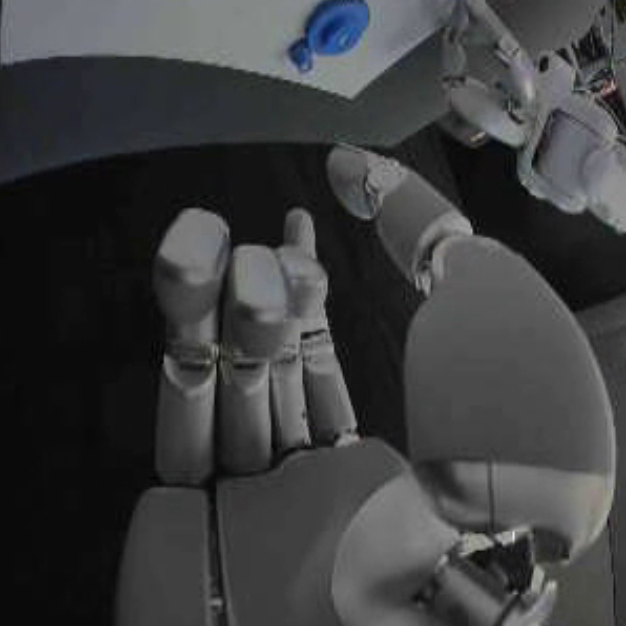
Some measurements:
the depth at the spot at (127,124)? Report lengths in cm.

21

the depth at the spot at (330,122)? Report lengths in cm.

44

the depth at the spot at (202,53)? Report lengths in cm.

18

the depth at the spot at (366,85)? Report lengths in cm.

36

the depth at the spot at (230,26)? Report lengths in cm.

17

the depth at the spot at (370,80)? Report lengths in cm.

35

